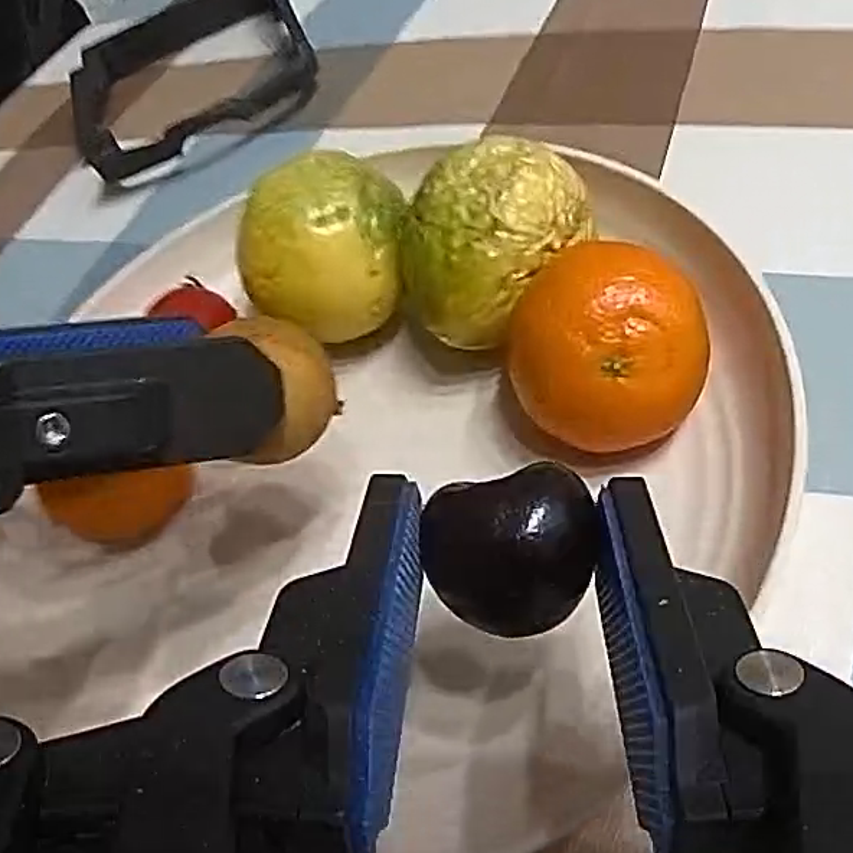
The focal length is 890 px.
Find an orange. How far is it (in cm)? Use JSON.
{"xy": [610, 340], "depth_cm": 16.8}
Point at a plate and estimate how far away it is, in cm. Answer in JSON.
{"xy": [67, 633], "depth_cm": 18.0}
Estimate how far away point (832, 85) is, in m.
0.274
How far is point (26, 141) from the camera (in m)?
0.403
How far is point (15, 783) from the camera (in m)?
0.061
